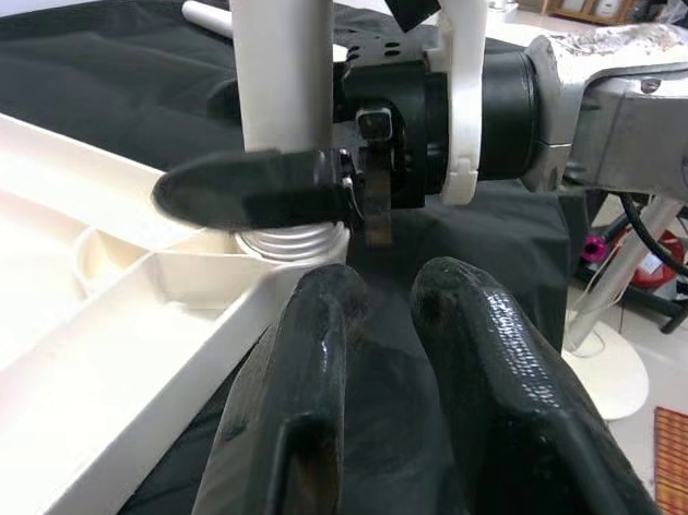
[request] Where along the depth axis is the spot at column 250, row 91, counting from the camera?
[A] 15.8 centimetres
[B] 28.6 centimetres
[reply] [A] 15.8 centimetres
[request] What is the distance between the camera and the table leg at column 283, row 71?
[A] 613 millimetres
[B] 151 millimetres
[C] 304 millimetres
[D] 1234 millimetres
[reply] [B] 151 millimetres
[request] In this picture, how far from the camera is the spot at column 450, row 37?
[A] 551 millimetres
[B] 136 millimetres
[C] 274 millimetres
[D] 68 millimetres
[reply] [B] 136 millimetres
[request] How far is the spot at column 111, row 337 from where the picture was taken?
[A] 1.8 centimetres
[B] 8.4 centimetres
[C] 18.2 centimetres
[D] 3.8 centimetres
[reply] [C] 18.2 centimetres
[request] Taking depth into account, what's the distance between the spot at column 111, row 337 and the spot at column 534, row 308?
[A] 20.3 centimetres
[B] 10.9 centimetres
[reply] [A] 20.3 centimetres
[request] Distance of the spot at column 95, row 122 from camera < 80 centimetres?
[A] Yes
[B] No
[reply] [A] Yes
